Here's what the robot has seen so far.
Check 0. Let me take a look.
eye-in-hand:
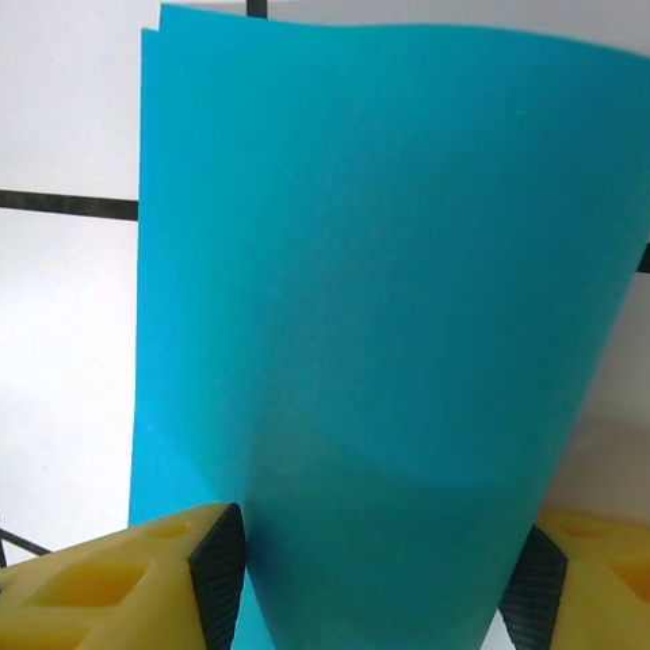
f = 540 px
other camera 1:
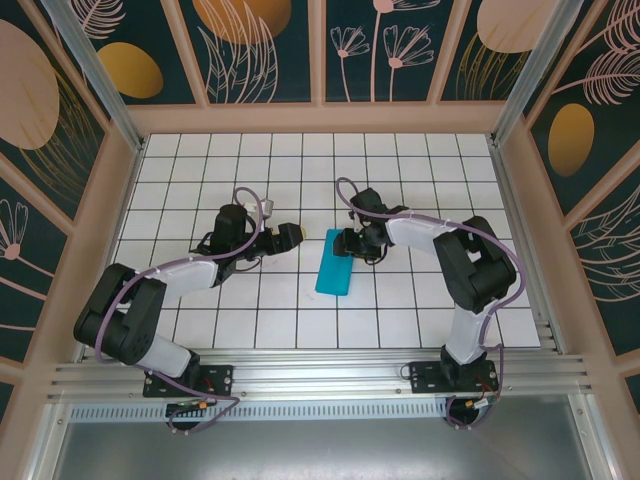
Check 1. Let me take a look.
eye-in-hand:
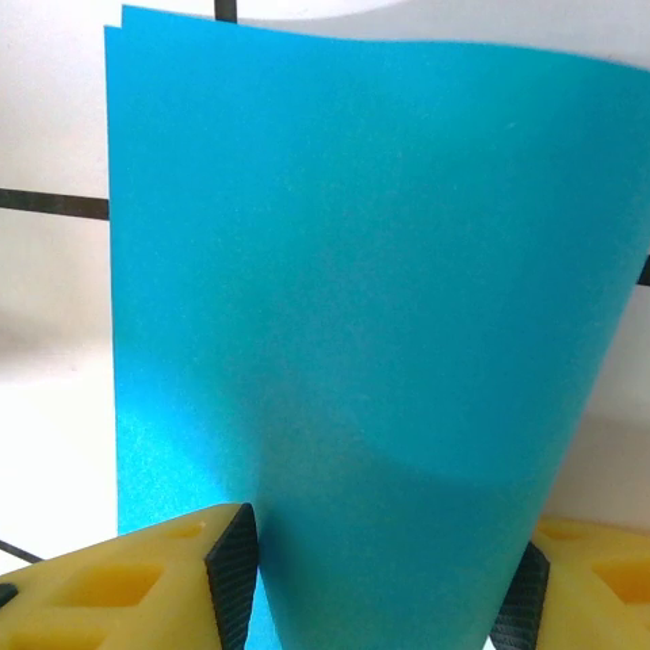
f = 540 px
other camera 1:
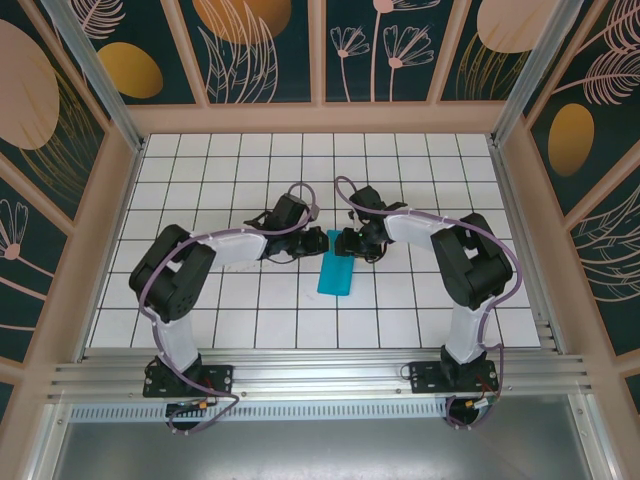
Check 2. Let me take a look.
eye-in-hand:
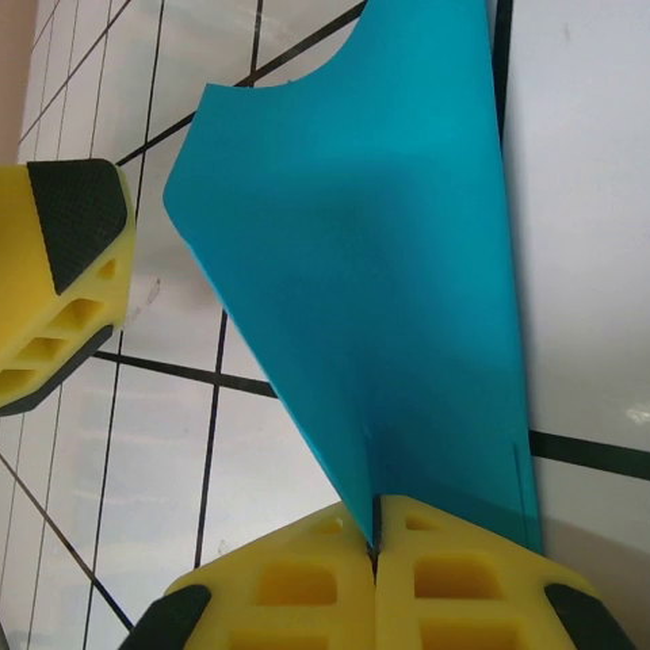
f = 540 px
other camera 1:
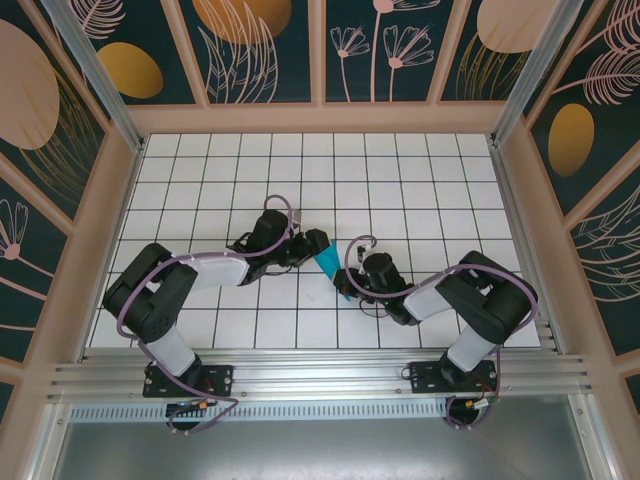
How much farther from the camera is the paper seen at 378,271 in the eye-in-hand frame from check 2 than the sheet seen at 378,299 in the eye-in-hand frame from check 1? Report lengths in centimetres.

3.8

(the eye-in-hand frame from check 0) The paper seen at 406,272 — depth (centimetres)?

7.3

